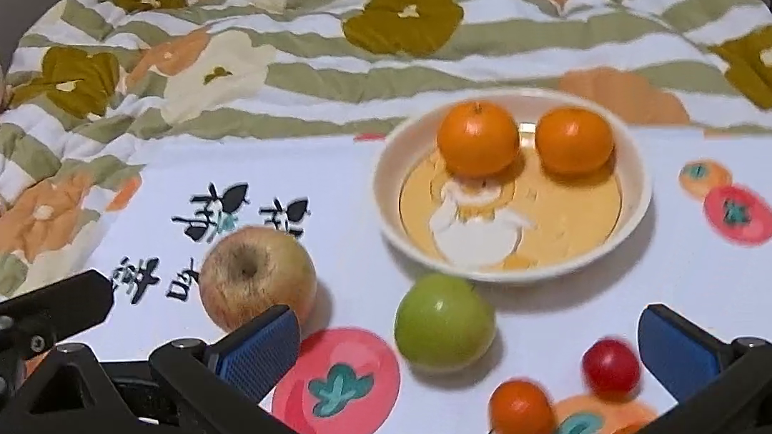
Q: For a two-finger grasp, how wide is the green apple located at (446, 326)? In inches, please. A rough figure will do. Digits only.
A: 2
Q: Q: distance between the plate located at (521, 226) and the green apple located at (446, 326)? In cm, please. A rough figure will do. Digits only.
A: 12
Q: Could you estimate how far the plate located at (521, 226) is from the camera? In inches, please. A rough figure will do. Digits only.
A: 14
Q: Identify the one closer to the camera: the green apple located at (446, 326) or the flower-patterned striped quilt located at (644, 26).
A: green apple
